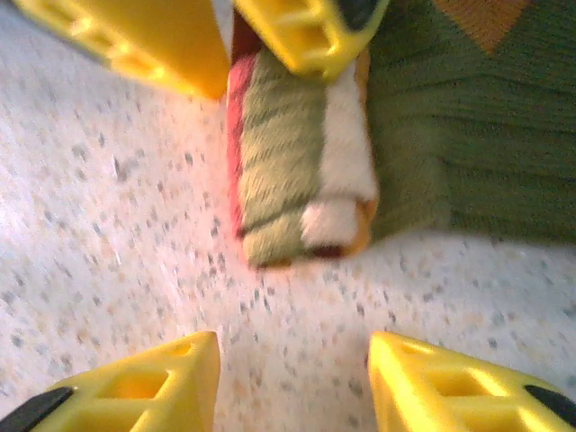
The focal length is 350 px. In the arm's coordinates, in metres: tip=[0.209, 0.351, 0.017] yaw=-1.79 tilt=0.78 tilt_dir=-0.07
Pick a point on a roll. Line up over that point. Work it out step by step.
Roll: at (301, 162)
Where the gripper would land: (298, 349)
Gap right in the picture ≈ 0.006 m
Gap up in the picture ≈ 0.040 m
Picture right, in the arm's axes = (cos(yaw), sin(yaw)) = (cos(-1.79), sin(-1.79)) = (-0.217, -0.976)
Picture up, in the arm's axes = (-sin(yaw), cos(yaw)) = (0.976, -0.217)
Move = gap right * picture right + gap up * picture up = 0.006 * (-0.217, -0.976) + 0.040 * (0.976, -0.217) = (0.038, -0.015) m
Goal = tip + move = (0.209, 0.351) + (0.038, -0.015) = (0.247, 0.336) m
Distance to move = sqrt(0.038^2 + (-0.015)^2) = 0.041 m
Lined up to begin with (within 0.02 m)? 0.041 >= 0.02, so no
